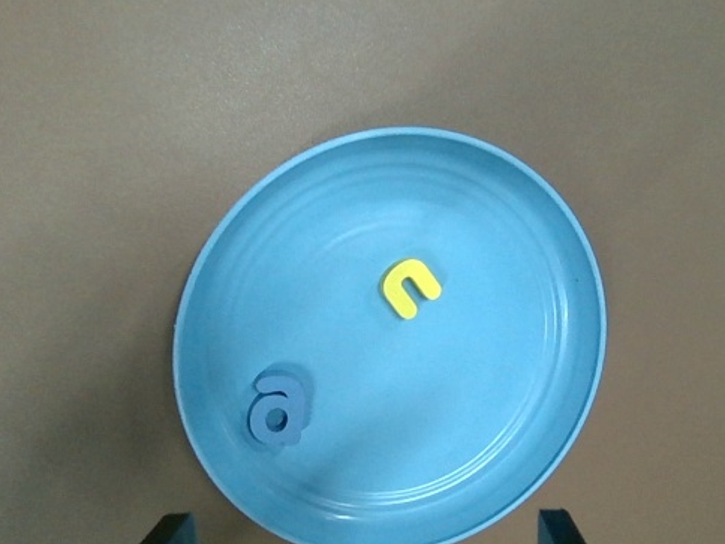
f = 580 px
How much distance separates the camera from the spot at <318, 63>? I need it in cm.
25.1 centimeters
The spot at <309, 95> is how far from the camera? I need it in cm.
25.2 centimeters
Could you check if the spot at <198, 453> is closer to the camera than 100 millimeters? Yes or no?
no
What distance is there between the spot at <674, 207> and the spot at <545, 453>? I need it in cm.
14.5 centimeters
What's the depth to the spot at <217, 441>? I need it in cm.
25.0 centimeters
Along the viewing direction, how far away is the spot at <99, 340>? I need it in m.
0.251 meters
